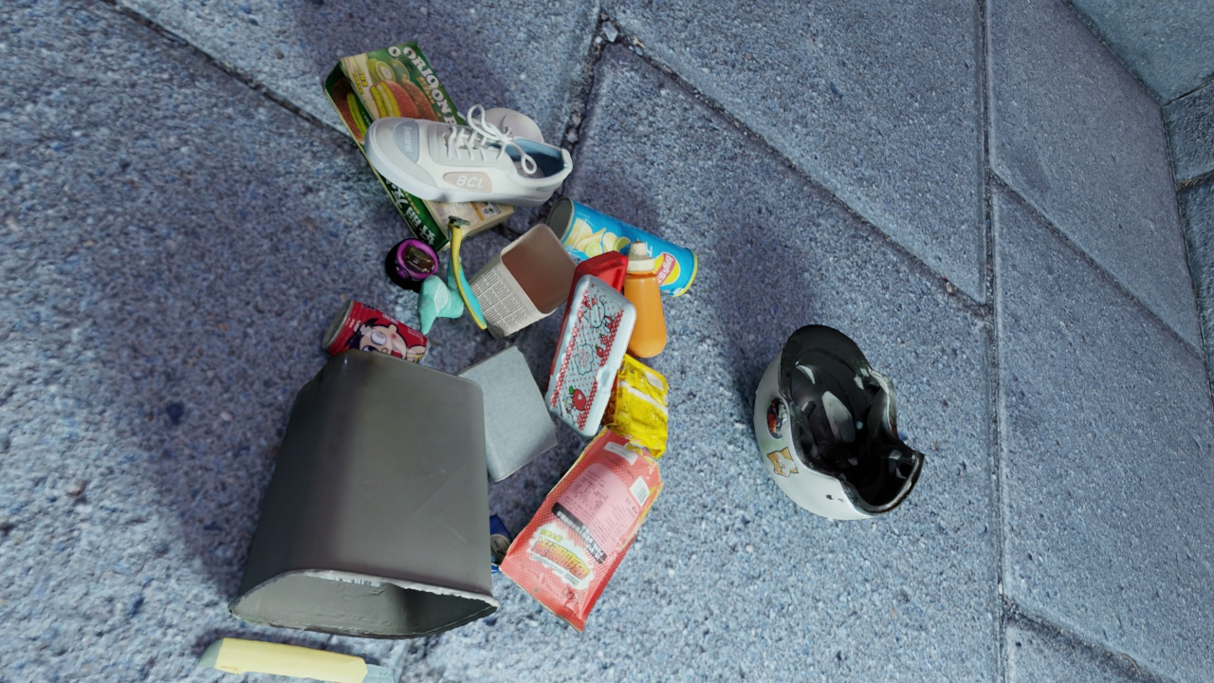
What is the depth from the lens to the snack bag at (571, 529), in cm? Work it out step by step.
Edge pixels: (629, 441), (536, 601)
Real span across the line of sight: about 20.9 cm
Span in pixels = sqrt((629 - 536)^2 + (601 - 441)^2) = 185 px
Focal length: about 870 px
Distance = focal length * real span / span in pixels = 870 * 20.9 / 185 = 98.3 cm
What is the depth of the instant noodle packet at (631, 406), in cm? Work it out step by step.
Edge pixels: (628, 354), (657, 458)
Real span across the line of sight: about 13.7 cm
Span in pixels = sqrt((657 - 628)^2 + (458 - 354)^2) = 108 px
Distance = focal length * real span / span in pixels = 870 * 13.7 / 108 = 110.4 cm
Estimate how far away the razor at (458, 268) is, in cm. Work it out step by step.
Edge pixels: (458, 217), (480, 329)
Real span across the line of sight: about 12.8 cm
Span in pixels = sqrt((480 - 458)^2 + (329 - 217)^2) = 114 px
Distance = focal length * real span / span in pixels = 870 * 12.8 / 114 = 97.7 cm
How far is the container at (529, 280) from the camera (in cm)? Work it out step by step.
Edge pixels: (482, 313), (567, 252)
Real span across the line of sight: about 12.4 cm
Span in pixels = sqrt((567 - 482)^2 + (313 - 252)^2) = 105 px
Distance = focal length * real span / span in pixels = 870 * 12.4 / 105 = 102.7 cm
